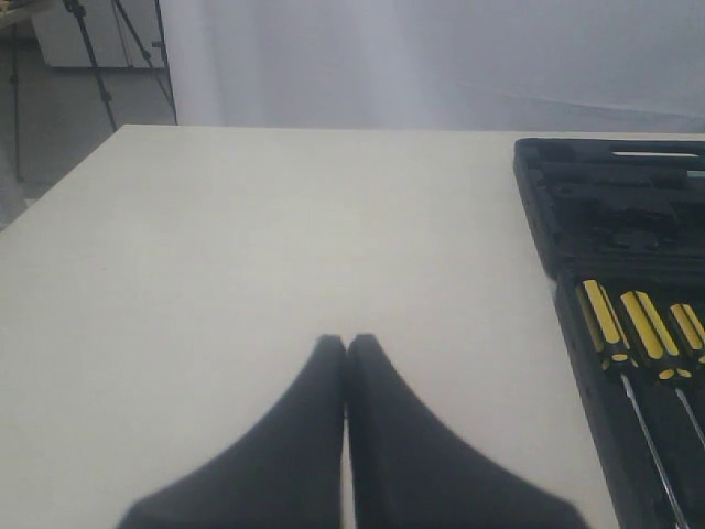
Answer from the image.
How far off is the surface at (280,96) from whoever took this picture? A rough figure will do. 887 mm
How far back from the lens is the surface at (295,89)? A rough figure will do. 881 mm
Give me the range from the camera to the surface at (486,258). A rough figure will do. 447 mm
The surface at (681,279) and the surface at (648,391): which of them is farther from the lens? the surface at (681,279)
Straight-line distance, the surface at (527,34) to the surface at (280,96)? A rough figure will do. 393 mm
